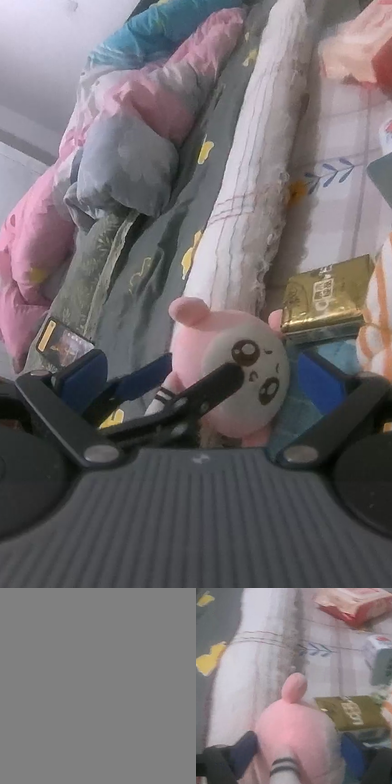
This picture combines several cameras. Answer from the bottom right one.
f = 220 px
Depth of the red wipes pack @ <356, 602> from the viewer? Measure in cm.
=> 41.6 centimeters
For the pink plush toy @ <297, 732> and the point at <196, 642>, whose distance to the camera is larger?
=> the point at <196, 642>
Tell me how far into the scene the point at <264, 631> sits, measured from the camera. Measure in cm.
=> 29.7 centimeters
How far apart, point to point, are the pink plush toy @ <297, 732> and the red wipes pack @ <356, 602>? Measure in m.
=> 0.359 meters
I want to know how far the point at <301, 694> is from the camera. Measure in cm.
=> 16.5 centimeters
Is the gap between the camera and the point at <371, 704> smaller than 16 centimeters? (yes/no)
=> no
